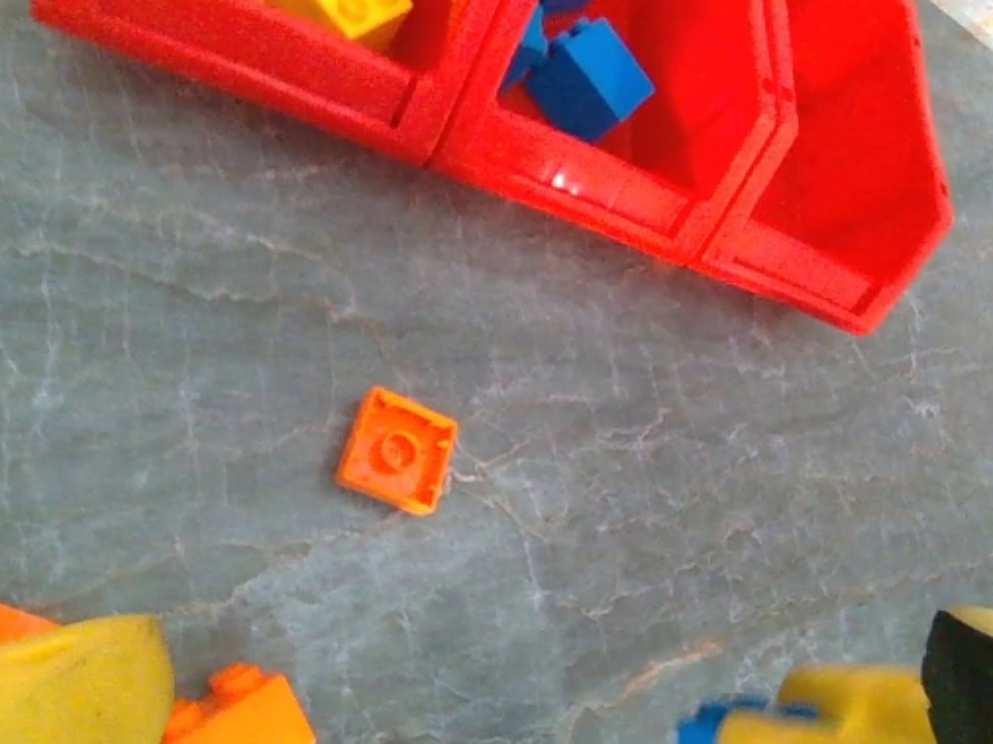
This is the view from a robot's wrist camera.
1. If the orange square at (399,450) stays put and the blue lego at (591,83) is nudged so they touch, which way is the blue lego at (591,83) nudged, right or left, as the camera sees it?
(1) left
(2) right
(1)
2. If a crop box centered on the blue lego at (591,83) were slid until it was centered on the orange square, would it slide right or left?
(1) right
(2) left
(2)
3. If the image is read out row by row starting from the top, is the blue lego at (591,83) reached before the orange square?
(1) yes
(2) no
(1)
